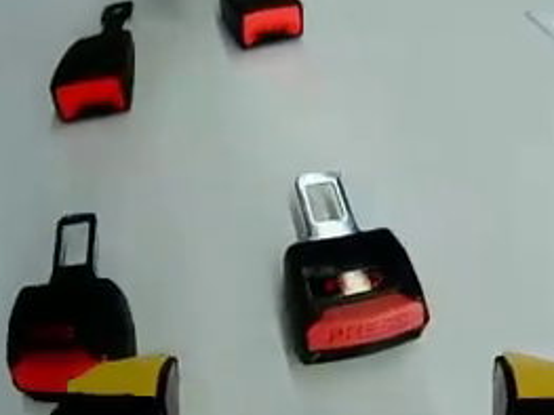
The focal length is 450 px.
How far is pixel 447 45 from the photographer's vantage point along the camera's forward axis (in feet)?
1.01

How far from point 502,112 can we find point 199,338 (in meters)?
0.23

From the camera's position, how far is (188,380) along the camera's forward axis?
6.53 inches

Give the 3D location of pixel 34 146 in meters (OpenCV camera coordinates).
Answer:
(-0.154, -0.035, 0.251)

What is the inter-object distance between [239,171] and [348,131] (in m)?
0.07

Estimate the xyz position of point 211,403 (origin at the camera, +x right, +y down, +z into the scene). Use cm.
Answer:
(-2.6, 7.6, 16.0)

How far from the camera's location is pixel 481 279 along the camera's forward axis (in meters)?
0.19

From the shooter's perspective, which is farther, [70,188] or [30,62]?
[30,62]

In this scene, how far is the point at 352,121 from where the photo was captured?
0.26 metres

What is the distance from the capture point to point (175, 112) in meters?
0.27

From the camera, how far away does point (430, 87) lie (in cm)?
27.5

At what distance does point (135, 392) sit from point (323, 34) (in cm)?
29.2

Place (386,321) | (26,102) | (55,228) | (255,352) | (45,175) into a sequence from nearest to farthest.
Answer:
1. (386,321)
2. (255,352)
3. (55,228)
4. (45,175)
5. (26,102)

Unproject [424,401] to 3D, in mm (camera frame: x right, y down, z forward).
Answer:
(56, 77, 157)

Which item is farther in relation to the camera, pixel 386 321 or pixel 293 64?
pixel 293 64

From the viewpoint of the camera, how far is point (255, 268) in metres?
0.20

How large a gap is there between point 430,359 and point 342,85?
18.0cm

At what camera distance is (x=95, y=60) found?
0.835 ft

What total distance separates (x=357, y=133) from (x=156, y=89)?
134 millimetres

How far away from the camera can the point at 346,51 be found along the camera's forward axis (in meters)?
0.30

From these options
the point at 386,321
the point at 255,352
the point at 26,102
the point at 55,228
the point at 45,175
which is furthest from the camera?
the point at 26,102

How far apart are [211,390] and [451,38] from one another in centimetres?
30.0

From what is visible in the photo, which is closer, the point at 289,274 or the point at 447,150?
the point at 289,274
